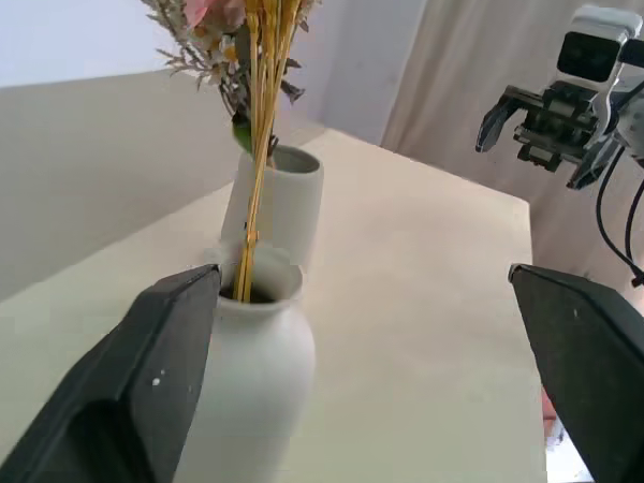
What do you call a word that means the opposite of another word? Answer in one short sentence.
It is called an antonym.
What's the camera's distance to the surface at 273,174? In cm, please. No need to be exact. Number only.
26
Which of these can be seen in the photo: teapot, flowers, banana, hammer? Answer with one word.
Flowers
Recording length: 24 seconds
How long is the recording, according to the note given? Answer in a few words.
24 seconds
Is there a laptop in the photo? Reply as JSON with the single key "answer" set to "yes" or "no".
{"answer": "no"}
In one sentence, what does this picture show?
Two pale vases holding dried stems and flowers stand on a light tabletop, with dark gripper fingers at the sides and another robot gripper at the upper right.
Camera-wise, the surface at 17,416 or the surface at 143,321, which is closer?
surface at 143,321
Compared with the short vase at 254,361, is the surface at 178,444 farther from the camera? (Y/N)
N
